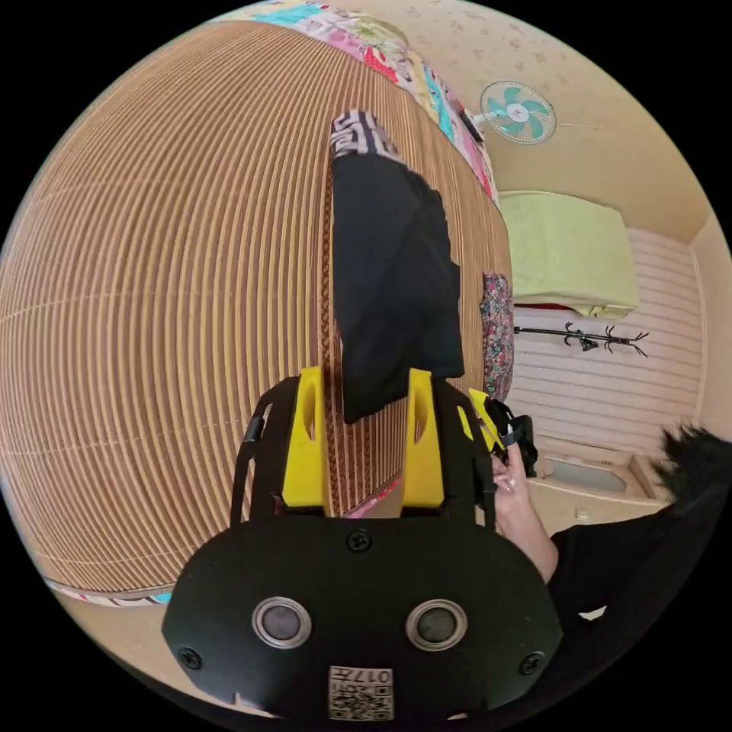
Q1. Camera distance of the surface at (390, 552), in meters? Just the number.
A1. 0.043

